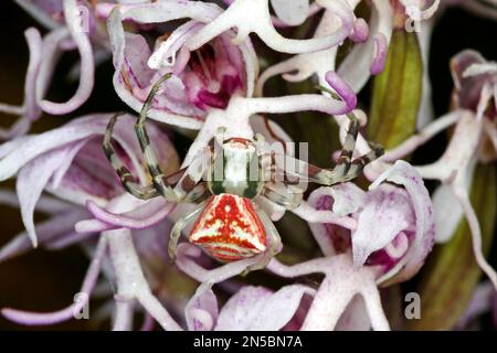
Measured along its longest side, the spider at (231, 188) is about 1.4cm.
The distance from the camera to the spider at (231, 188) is 11.1cm.
